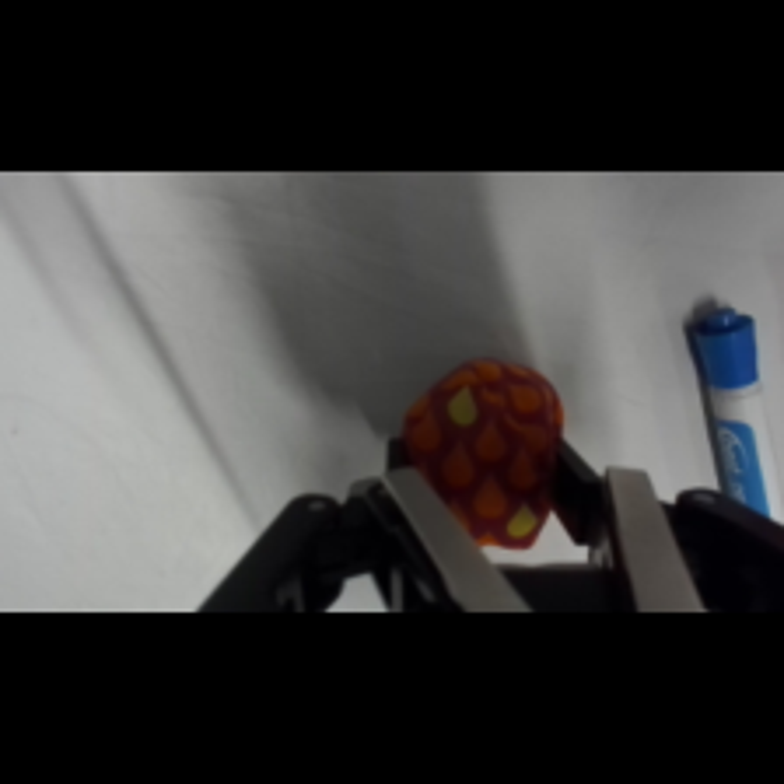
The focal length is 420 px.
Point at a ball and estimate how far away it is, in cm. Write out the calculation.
Position in the image: (488, 453)
Edge pixels: (405, 441), (554, 461)
Span in pixels = √((554 - 405)² + (461 - 441)²) = 150 px
Physical span ≈ 4.7 cm
Distance = focal length × physical span / span in pixels = 420 × 4.7 / 150 = 13.2 cm
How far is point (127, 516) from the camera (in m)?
0.197
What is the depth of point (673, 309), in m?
0.164
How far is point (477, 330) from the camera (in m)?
0.167
